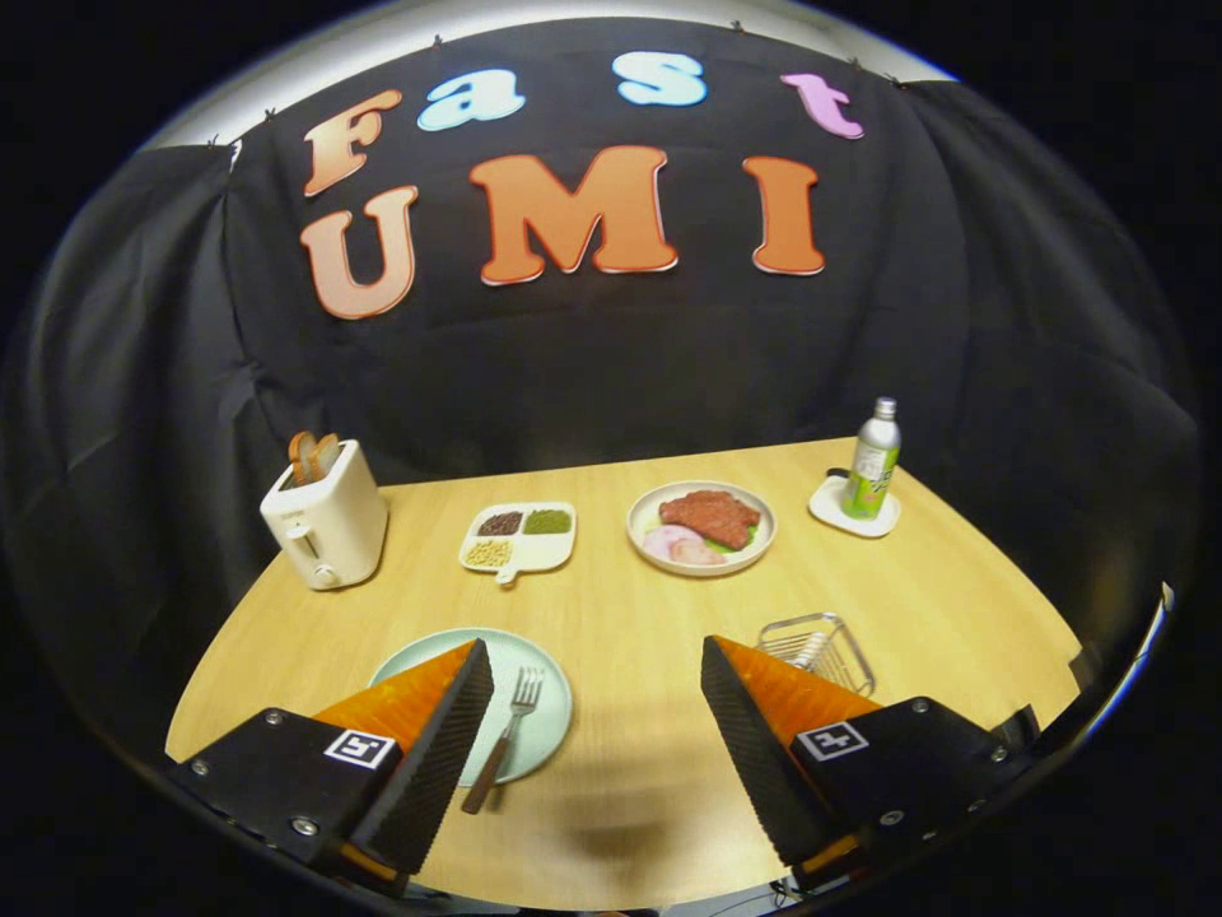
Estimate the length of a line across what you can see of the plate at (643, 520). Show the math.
Physical size ≈ 20.2 cm
Edges: (626, 528), (775, 528)
Apparent size = 775 - 626 = 149 px
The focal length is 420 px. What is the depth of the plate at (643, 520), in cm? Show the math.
Distance from the camera = focal length * physical size / apparent size = 420 * 20.2 / 149 = 56.9 cm
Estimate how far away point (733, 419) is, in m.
0.764
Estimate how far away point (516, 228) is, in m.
0.561
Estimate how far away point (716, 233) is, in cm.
57.5
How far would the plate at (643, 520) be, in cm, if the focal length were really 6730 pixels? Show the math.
Distance from the camera = focal length * physical size / apparent size = 6730 * 20.2 / 149 = 912.4 cm
